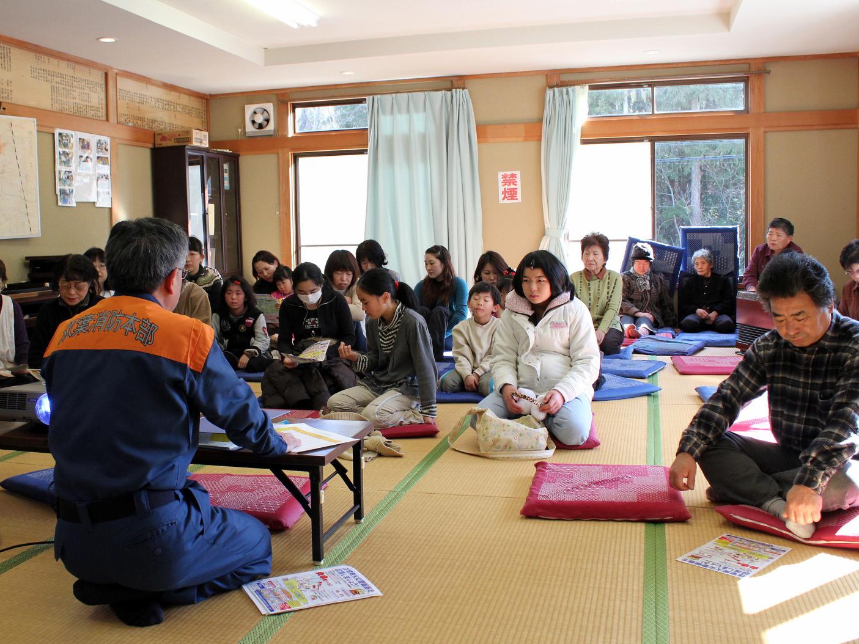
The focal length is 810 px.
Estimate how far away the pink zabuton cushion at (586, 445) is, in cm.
366.2
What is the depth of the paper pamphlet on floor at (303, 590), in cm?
225.2
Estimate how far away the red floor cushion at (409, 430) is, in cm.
392.4
